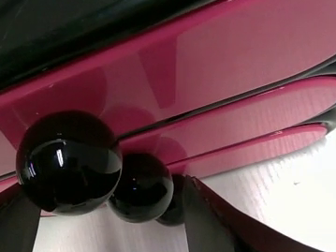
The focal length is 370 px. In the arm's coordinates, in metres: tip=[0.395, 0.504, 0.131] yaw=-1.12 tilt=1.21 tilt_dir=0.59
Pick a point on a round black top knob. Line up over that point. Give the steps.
Round black top knob: at (69, 161)
Going straight down, the gripper lands at: (112, 184)
Gap right in the picture ≈ 0.009 m (as if seen from straight overhead; perspective puts the point's pixel left of the landing spot)
Gap up in the picture ≈ -0.003 m
Picture right, in the arm's axes = (cos(yaw), sin(yaw)) = (cos(-1.12), sin(-1.12)) = (0.436, -0.900)
Picture up, in the arm's axes = (-sin(yaw), cos(yaw)) = (0.900, 0.436)
Move = gap right × picture right + gap up × picture up = 0.009 × (0.436, -0.900) + (-0.003) × (0.900, 0.436) = (0.001, -0.009) m
New position = tip + move = (0.395, 0.504) + (0.001, -0.009) = (0.396, 0.495) m
Length of the move = √(0.001² + (-0.009)²) = 0.009 m
Lined up before the move (within 0.02 m)? 0.009 < 0.02, so yes
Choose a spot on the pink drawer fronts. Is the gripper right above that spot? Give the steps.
Pink drawer fronts: at (202, 36)
Going straight down, the gripper lands at: (112, 184)
Gap right in the picture ≈ 0.048 m
Gap up in the picture ≈ 0.020 m
Picture right, in the arm's axes = (cos(yaw), sin(yaw)) = (cos(-1.12), sin(-1.12)) = (0.436, -0.900)
Picture up, in the arm's axes = (-sin(yaw), cos(yaw)) = (0.900, 0.436)
Move = gap right × picture right + gap up × picture up = 0.048 × (0.436, -0.900) + 0.020 × (0.900, 0.436) = (0.039, -0.034) m
New position = tip + move = (0.395, 0.504) + (0.039, -0.034) = (0.434, 0.470) m
Length of the move = √(0.039² + (-0.034)²) = 0.052 m
Lined up (within 0.02 m)? 0.052 ≥ 0.02, so no
